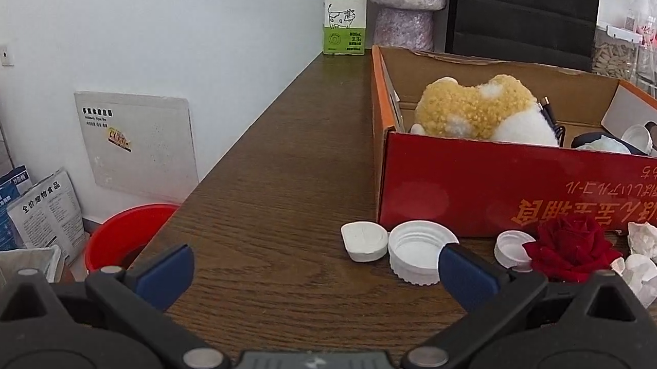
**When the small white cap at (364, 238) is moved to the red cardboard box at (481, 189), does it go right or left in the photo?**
Right.

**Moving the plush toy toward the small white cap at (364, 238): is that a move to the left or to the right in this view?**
Left.

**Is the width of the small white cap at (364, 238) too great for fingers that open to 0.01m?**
Yes.

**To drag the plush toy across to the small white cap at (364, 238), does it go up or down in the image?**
Down.

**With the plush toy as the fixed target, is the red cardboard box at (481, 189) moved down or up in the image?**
Up.

